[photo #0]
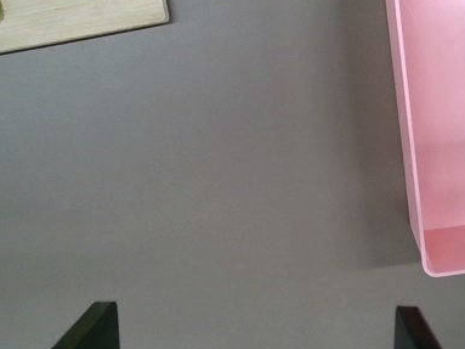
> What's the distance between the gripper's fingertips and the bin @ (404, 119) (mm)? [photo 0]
My estimate: 362 mm.
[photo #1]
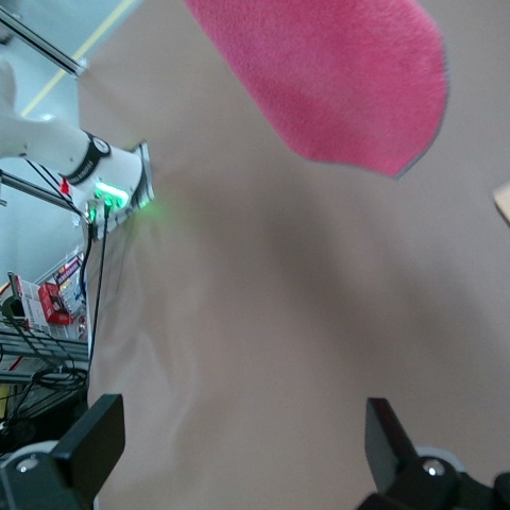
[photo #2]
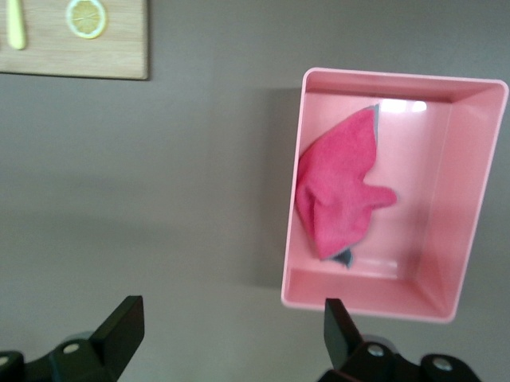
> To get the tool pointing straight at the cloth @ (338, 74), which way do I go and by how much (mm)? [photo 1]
Correction is 33 mm right and 125 mm up.
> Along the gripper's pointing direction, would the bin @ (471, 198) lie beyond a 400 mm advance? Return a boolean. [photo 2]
false
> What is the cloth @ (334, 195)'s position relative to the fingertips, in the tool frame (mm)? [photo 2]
About 132 mm right, 19 mm up and 307 mm forward.
